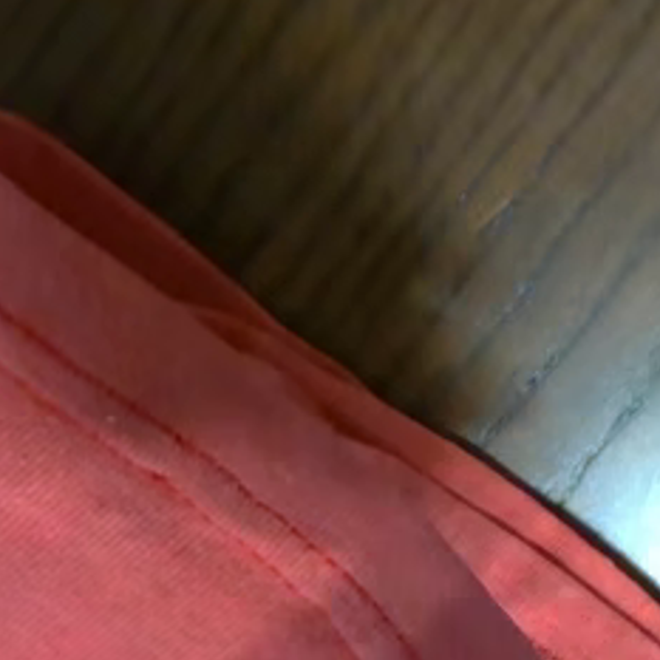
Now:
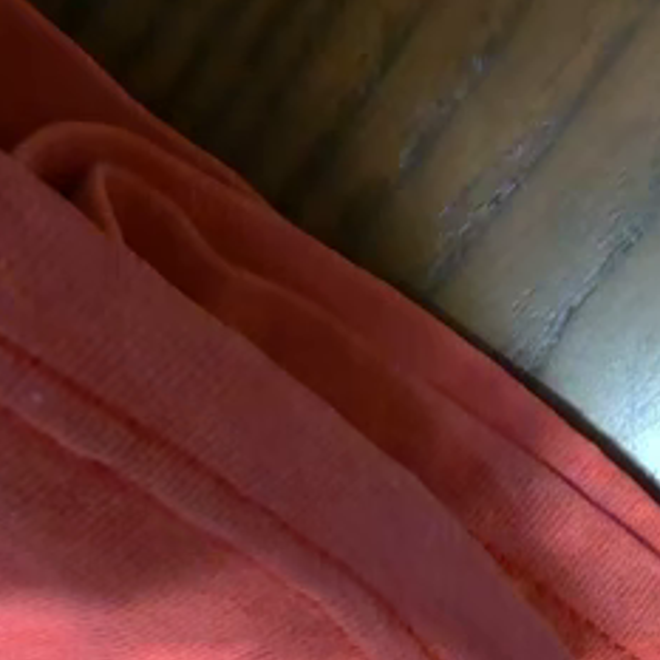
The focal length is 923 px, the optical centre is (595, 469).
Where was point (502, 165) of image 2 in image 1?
[539, 357]
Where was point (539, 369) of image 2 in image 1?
[566, 502]
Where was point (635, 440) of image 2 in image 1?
[641, 555]
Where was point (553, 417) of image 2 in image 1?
[577, 539]
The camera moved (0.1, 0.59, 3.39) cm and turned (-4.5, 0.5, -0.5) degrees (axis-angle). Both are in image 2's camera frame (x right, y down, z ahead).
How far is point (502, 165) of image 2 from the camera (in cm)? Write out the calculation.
Match in image 1: (539, 357)
Lens distortion: small
Without the rotation = (539, 357) rotated by (4.5, -0.5, 0.5) degrees = (531, 282)
Parallax in y = 282 - 165 = 117 px
Pixels from centre = 282 - 469 = -187 px
Depth = (focal length * move down - pixels from centre * move ahead) / parallax = (923 * 0.59 - (-187) * 3.39) / 117 = (544.57 - (-633.93)) / 117 = 1178.5 / 117 = 10.1 cm
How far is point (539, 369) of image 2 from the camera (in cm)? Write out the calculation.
Match in image 1: (566, 502)
Lens distortion: small
Without the rotation = (566, 502) rotated by (4.5, -0.5, 0.5) degrees = (558, 429)
Parallax in y = 429 - 369 = 60 px
Pixels from centre = 429 - 469 = -40 px
Depth = (focal length * move down - pixels from centre * move ahead) / parallax = (923 * 0.59 - (-40) * 3.39) / 60 = (544.57 - (-135.6)) / 60 = 680.17 / 60 = 11.3 cm
